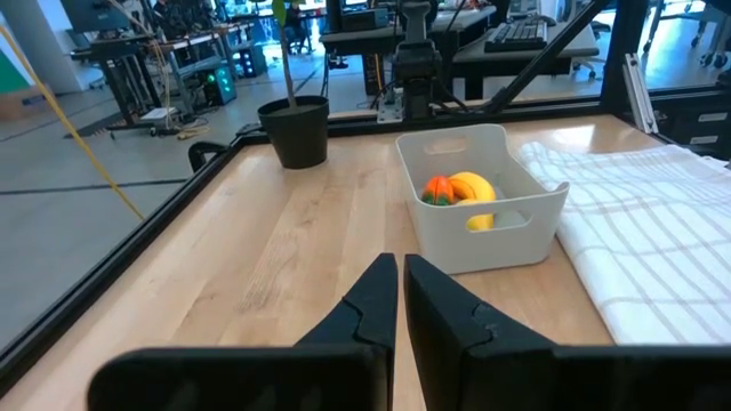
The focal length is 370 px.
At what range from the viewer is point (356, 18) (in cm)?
112.2

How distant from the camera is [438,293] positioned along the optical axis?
0.078 meters

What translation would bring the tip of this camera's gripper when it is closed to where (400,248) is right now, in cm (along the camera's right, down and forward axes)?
(2.5, 2.4, 29.6)

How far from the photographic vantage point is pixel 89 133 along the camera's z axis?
3.793 meters

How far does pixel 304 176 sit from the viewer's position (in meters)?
0.598

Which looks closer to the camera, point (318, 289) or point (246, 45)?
point (318, 289)

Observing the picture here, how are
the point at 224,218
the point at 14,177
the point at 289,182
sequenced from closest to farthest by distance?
the point at 224,218, the point at 289,182, the point at 14,177

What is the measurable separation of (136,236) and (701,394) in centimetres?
52.9

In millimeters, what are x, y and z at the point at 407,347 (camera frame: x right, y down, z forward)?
(31, 110, 293)

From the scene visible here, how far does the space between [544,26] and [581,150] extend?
29.39 inches

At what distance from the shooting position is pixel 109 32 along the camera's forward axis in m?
3.547

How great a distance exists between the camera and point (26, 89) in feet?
15.726

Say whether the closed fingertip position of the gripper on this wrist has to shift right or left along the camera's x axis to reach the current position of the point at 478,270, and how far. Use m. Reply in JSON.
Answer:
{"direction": "right", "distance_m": 0.093}

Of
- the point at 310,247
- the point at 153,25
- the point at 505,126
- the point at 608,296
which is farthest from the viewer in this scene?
the point at 153,25

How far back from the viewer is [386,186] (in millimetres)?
534

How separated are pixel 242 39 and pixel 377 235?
550.6cm

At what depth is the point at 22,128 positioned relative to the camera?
4.490m

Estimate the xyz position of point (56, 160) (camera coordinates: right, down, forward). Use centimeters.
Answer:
(-291.6, -45.5, 342.1)

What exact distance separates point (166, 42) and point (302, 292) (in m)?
4.135

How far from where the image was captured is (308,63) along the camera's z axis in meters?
4.937

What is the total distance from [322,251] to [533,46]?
83.9 centimetres

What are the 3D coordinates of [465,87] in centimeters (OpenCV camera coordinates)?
(27.9, -35.0, 106.2)

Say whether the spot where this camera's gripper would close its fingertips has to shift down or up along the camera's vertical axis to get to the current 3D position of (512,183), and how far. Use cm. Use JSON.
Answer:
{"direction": "up", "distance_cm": 5.1}

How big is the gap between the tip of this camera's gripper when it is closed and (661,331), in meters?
0.267

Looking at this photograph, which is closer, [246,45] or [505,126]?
[505,126]

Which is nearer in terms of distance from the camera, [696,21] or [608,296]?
[608,296]

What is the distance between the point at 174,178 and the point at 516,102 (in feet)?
8.775
